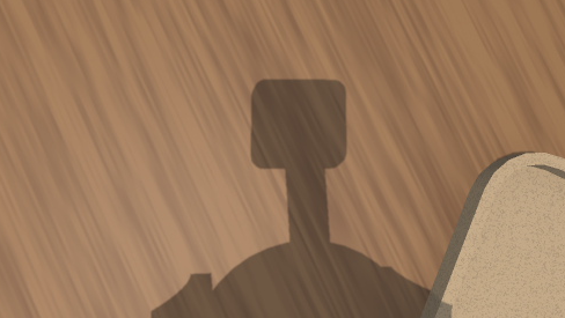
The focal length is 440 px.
Find the distance between pixel (x=496, y=265) and the camera. Answer in a sentence. Answer: Pixel (x=496, y=265) lies at roughly 18.8 cm from the camera.
Distance of pixel (x=193, y=312) from the lens? Answer in a sentence. Answer: Measured from the camera, pixel (x=193, y=312) is 17.6 cm away.
Can you measure pixel (x=515, y=223) to pixel (x=31, y=184)? Answer in a sentence. Answer: The real-world distance between pixel (x=515, y=223) and pixel (x=31, y=184) is approximately 19.9 cm.
how far away is pixel (x=447, y=146) from pixel (x=496, y=265)
Answer in a sentence. Answer: The 3D distance between pixel (x=496, y=265) and pixel (x=447, y=146) comes to 5.4 cm.
Distance of pixel (x=136, y=230) from the lens? Answer in a sentence. Answer: The estimated depth of pixel (x=136, y=230) from the camera is 17.6 cm.
From the camera, how far is pixel (x=447, y=146)? Answer in a sentence. Answer: Pixel (x=447, y=146) lies at roughly 19.4 cm from the camera.
Find the distance between pixel (x=515, y=223) and the camera. Answer in a sentence. Answer: Pixel (x=515, y=223) sits 19.1 cm from the camera.
